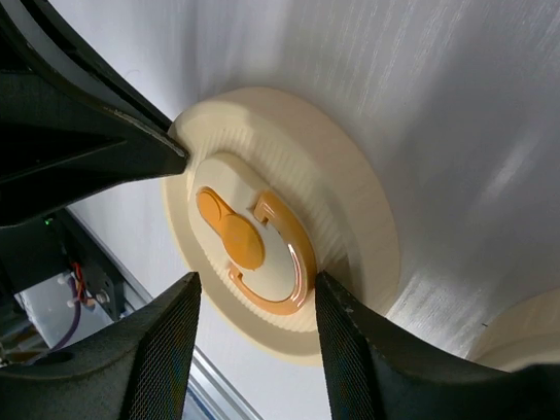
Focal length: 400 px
| point (475, 62) camera range | 9.9 centimetres. |
| point (105, 174)/point (94, 92) farther from lens | Point (105, 174). |
| distance camera to point (2, 224) | 13.5 centimetres. |
| camera depth of point (456, 251) | 12.1 centimetres. |
| real distance point (2, 224) to point (94, 92) | 5.6 centimetres. |
